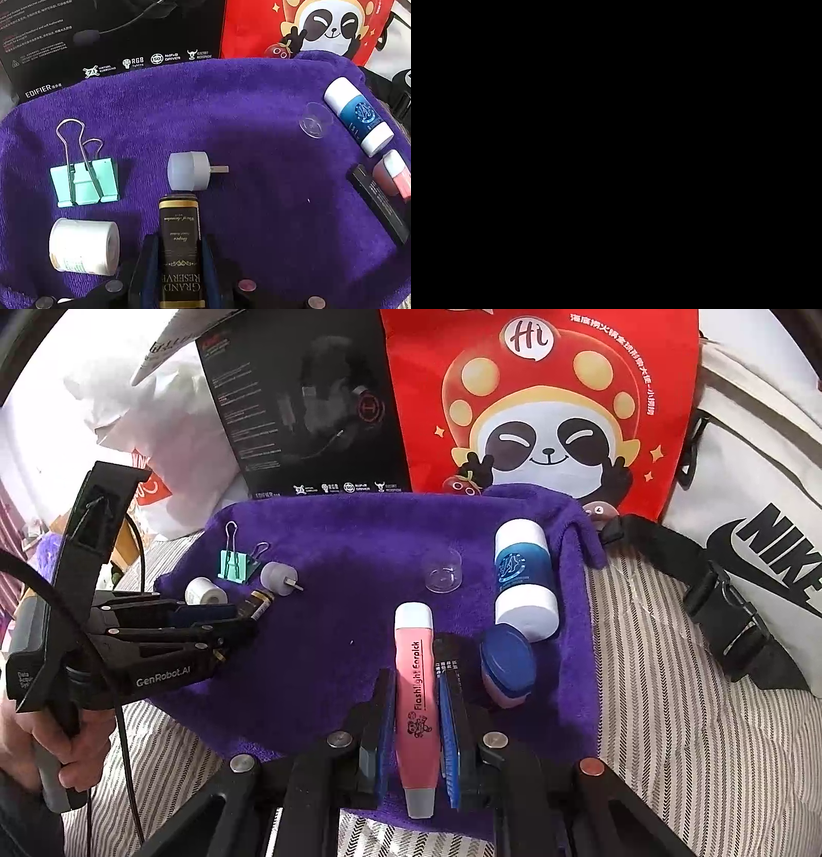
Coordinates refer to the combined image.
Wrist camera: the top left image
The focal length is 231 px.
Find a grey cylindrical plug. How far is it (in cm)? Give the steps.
Pixel: (187, 171)
Opposite edges: (166, 171), (227, 171)
Size in the image = 227 − 166 = 61 px
True size ≈ 3.6 cm
Distance = focal length × true size ÷ size in the image = 231 × 3.6 ÷ 61 = 13.6 cm
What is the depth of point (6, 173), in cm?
11.6
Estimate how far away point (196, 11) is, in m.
0.159
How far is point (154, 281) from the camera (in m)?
0.093
